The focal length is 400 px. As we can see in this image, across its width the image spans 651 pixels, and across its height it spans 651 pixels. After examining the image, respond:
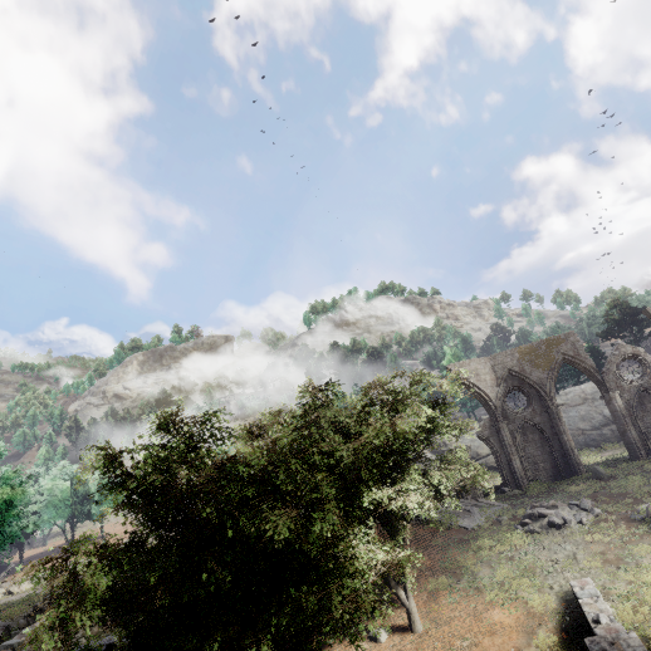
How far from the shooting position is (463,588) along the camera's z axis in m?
16.7

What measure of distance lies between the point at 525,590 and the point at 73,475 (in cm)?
6107

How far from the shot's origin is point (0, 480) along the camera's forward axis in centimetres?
2812

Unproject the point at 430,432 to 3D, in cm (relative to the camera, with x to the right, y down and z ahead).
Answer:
(426, 440, 1587)

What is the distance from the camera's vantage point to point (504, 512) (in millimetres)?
23568

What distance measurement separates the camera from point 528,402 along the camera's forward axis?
28965 millimetres

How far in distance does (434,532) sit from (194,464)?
63.1 ft

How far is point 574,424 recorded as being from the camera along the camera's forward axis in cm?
3915

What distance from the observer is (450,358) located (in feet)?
179

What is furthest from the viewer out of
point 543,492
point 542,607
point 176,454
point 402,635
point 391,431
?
point 543,492

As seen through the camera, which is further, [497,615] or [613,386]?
[613,386]

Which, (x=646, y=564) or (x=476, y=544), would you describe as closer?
(x=646, y=564)

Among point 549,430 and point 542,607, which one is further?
point 549,430

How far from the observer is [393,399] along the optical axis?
17.3m

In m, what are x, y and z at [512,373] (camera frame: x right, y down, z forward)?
(14.17, 3.80, 29.60)

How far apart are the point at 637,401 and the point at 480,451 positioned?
58.1 ft

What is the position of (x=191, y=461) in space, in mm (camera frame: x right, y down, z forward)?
(-3512, 3659, 10739)

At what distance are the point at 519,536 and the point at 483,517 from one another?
3820 millimetres

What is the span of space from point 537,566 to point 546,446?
42.6ft

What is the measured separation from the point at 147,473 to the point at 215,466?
104 inches

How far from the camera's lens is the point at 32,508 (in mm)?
52838

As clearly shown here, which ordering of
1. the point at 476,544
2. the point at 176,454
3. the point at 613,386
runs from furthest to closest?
the point at 613,386
the point at 476,544
the point at 176,454

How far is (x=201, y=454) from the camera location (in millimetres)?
10249
